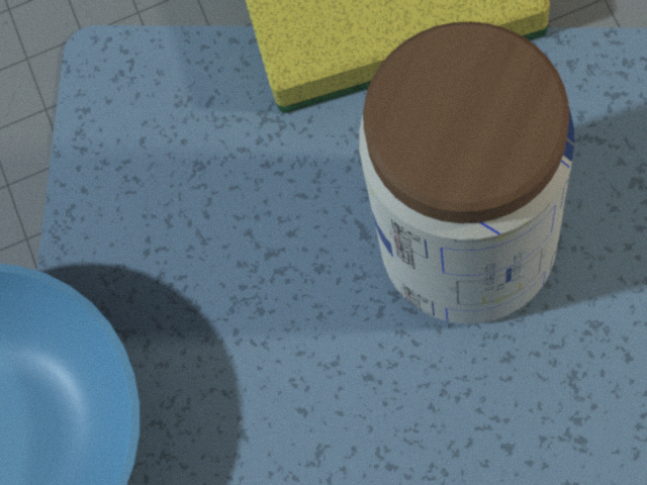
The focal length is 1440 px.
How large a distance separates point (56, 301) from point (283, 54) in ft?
0.411

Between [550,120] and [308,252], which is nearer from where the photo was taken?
[550,120]

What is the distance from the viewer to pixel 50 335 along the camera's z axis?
533mm

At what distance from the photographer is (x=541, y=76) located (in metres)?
0.419

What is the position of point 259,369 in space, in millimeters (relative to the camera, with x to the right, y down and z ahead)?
(-24, 47, 532)

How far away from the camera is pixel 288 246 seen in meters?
0.546

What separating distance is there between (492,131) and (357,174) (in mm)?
141

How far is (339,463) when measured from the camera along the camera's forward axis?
0.519m

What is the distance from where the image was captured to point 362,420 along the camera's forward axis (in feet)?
1.715

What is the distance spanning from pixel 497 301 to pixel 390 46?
107 mm

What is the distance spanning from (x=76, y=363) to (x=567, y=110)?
214mm

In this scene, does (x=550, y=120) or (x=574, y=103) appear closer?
(x=550, y=120)

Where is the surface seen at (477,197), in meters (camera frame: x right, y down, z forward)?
(0.044, -0.013, 0.410)

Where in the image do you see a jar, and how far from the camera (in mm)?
(467,169), 413 mm

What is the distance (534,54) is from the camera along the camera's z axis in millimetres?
421

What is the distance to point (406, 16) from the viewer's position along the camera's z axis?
0.542 m

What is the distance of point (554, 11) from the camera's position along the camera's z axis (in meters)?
0.565
